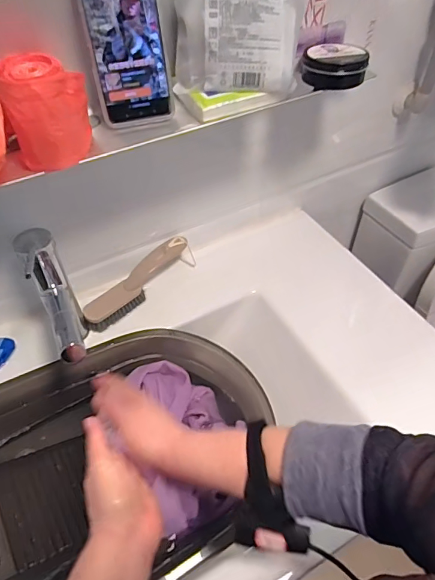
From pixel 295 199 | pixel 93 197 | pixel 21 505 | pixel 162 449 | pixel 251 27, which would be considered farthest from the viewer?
pixel 295 199

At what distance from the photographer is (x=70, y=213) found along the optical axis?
65.0 centimetres

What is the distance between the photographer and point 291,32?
0.475m

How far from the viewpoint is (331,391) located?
2.028 feet

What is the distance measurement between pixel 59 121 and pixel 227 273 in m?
0.521

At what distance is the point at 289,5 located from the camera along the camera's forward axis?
18.65 inches

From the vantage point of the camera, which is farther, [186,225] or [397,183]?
[397,183]

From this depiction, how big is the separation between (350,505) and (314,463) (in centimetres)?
3.9

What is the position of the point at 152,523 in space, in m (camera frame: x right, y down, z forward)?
(-0.059, 0.211, 0.381)

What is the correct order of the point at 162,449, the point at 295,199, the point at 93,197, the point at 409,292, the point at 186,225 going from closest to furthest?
the point at 162,449 < the point at 93,197 < the point at 186,225 < the point at 295,199 < the point at 409,292

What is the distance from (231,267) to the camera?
87.0 centimetres

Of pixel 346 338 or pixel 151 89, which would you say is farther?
pixel 346 338

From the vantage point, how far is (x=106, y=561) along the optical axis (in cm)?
33.8

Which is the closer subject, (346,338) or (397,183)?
(346,338)

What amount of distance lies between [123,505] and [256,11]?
20.24 inches

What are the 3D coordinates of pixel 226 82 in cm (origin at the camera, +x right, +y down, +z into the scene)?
(1.1, -24.0, 49.0)

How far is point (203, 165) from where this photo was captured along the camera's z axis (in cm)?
71.8

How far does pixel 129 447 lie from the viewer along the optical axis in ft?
1.411

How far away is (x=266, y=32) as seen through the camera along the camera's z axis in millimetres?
470

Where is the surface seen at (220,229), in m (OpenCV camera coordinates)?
(0.005, -0.115, 0.797)

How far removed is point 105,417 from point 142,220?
14.72 inches

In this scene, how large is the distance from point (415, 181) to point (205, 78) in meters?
0.655

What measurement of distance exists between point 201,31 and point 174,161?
0.835ft
